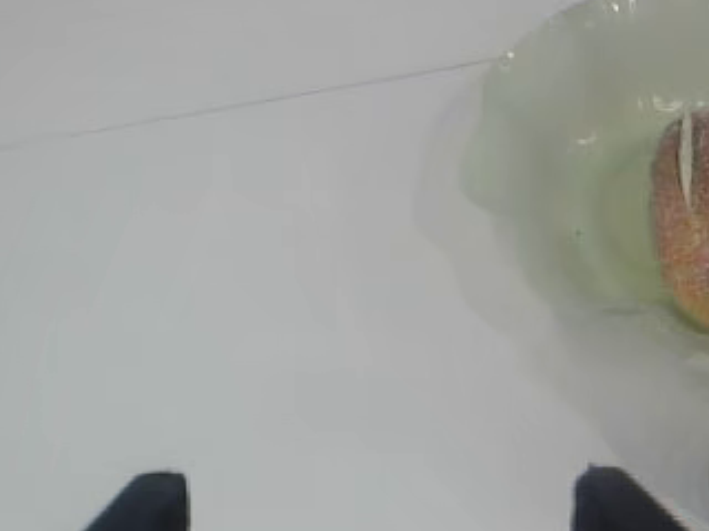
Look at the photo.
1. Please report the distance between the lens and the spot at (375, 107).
roughly 61.1cm
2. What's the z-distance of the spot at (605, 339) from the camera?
roughly 49.6cm
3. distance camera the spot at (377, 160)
roughly 58.8cm
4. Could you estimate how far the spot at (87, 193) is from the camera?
roughly 61.4cm
